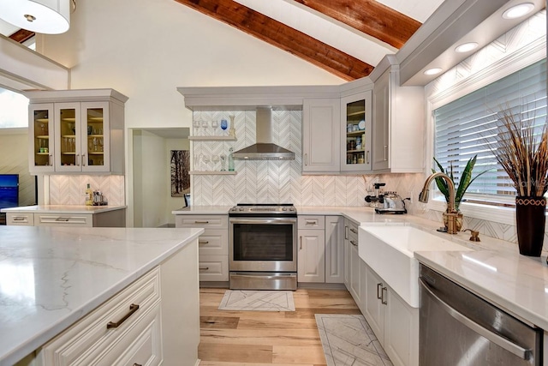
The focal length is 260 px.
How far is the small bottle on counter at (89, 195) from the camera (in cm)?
380.3
